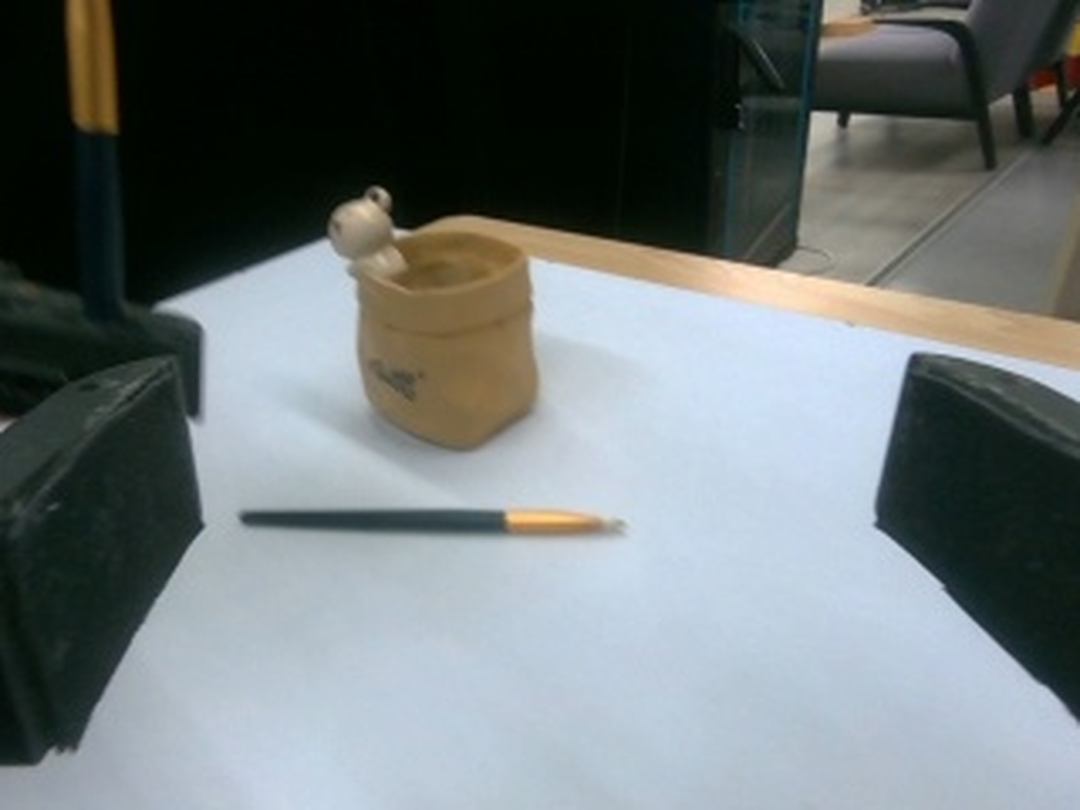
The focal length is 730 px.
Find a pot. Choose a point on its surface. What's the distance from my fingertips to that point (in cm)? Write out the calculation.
Where the fingertips would meet: at (543, 461), depth: about 11.2 cm
Pot: at (447, 339), depth: about 29.5 cm
Forward = object depth - fingertip depth = 29.5 - 11.2 = 18.3 cm
Right of the fingertips: about -2.4 cm
Down from the fingertips: about -3.6 cm
Distance = sqrt(forward^2 + right^2 + down^2) = sqrt(18.3^2 + (-2.4)^2 + (-3.6)^2) = 18.8 cm
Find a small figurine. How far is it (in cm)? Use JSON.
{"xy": [366, 231], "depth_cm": 30.1}
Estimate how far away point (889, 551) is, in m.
0.246
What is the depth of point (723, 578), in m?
0.245
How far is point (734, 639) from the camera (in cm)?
22.3
